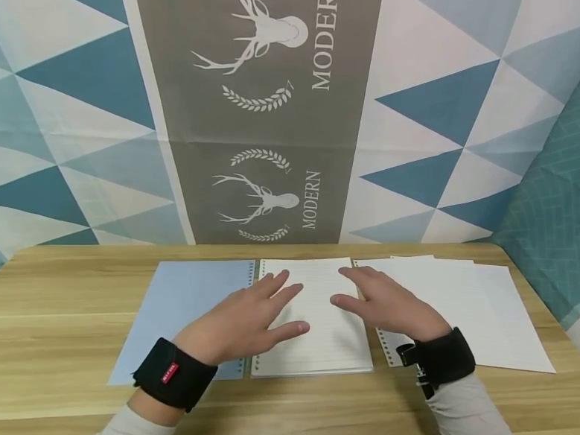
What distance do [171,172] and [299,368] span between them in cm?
41.1

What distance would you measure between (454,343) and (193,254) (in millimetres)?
518

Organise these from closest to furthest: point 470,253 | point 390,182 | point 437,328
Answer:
point 437,328
point 390,182
point 470,253

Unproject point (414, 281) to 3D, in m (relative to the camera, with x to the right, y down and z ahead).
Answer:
(0.243, 0.138, 0.651)

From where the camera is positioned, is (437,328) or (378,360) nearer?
(437,328)

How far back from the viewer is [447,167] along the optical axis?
59.7cm

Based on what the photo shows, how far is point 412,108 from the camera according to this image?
0.526m

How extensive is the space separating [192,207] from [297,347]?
1.113 ft

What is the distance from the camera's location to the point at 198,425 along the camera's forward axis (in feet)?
1.445

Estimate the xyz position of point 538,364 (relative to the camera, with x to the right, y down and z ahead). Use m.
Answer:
(0.384, 0.253, 0.489)

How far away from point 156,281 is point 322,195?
1.125 ft

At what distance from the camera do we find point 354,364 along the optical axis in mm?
502

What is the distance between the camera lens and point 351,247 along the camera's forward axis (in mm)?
725

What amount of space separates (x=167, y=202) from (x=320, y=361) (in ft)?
1.336

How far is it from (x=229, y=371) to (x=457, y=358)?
31.4 centimetres

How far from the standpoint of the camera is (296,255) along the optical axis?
0.707 metres

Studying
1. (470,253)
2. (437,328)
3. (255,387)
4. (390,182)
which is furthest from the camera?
(470,253)

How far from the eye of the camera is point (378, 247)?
2.382 feet

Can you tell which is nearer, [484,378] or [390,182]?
[484,378]

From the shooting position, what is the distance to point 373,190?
0.639 metres

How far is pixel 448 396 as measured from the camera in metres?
0.348

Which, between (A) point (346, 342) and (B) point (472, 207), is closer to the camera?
(A) point (346, 342)

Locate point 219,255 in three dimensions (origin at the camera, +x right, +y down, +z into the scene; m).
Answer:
(-0.141, 0.086, 0.712)
